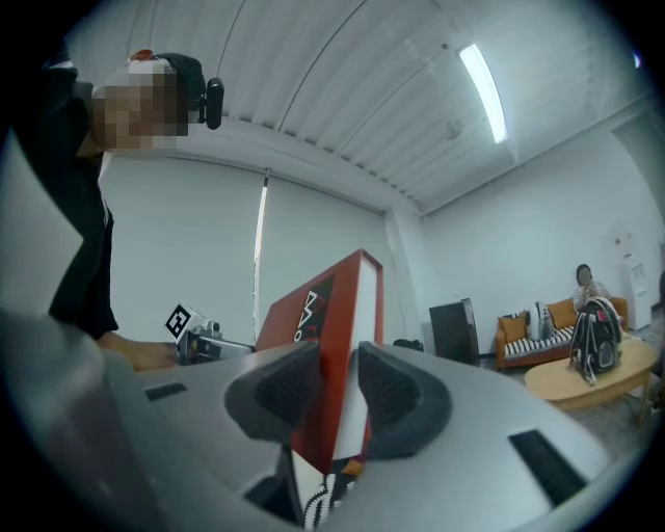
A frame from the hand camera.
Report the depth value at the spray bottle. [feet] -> The camera can't see the spray bottle from here.
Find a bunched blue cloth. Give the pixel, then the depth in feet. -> This photo doesn't show any bunched blue cloth.
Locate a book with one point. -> <334, 311>
